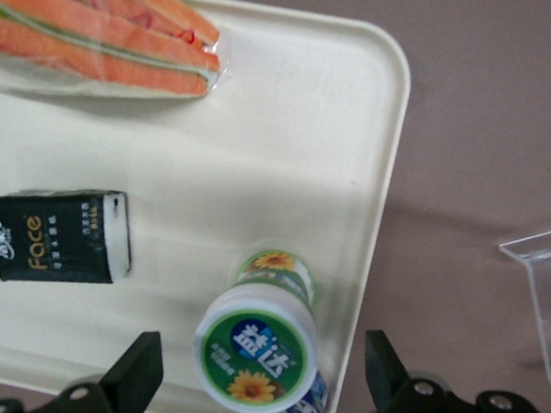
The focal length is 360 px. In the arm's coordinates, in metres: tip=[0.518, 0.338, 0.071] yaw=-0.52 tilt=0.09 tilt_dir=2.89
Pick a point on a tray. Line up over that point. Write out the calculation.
Tray: pixel (295, 126)
Where the gripper would land: (266, 335)
Offset right in the image ≈ 0.008 m
Offset up in the image ≈ 0.093 m
Image right, in the arm's axes = (cos(yaw), sin(yaw)) = (cos(-0.52), sin(-0.52)) = (0.868, -0.497)
Image up, in the arm's axes = (-sin(yaw), cos(yaw)) = (0.497, 0.868)
Move = offset right × image right + offset up × image up = 0.008 × (0.868, -0.497) + 0.093 × (0.497, 0.868) = (0.053, 0.077) m
New position = tip + move = (0.518, 0.338) + (0.053, 0.077) = (0.571, 0.415) m
Distance to move = √(0.053² + 0.077²) = 0.093 m
Lined up to begin with (within 0.02 m)? 0.093 ≥ 0.02, so no
